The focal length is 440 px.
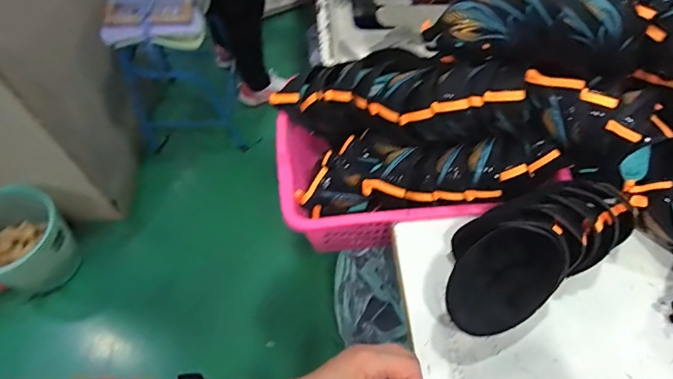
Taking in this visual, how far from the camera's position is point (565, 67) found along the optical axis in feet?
2.03

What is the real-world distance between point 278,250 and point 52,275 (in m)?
0.67

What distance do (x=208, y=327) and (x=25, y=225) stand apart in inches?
24.07

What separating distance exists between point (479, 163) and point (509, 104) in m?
0.10

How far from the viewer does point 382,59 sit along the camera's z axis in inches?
28.31

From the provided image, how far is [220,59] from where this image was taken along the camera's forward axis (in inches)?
73.07

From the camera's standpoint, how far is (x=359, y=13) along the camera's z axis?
3.948 feet

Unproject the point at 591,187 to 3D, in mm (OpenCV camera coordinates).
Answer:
(421, -3, 684)

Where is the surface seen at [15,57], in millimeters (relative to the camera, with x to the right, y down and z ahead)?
(-794, -330, 1169)

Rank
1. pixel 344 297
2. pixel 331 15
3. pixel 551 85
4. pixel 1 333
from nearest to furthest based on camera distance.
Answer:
pixel 551 85, pixel 331 15, pixel 344 297, pixel 1 333

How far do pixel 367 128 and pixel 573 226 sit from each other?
38.6 centimetres

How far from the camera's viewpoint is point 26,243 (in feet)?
4.45

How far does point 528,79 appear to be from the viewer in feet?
2.06

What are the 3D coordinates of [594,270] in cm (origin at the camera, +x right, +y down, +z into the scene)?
(41.5, 12.9, 66.8)

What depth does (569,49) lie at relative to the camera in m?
0.60

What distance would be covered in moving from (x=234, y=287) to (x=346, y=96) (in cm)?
103.7

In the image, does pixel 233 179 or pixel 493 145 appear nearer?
pixel 493 145

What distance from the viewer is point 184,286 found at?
61.01 inches

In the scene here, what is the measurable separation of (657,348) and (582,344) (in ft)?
0.38

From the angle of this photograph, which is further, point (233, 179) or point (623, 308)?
point (233, 179)

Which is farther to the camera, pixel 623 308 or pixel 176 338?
pixel 176 338

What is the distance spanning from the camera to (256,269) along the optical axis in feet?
5.25

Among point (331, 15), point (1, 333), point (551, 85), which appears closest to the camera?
point (551, 85)
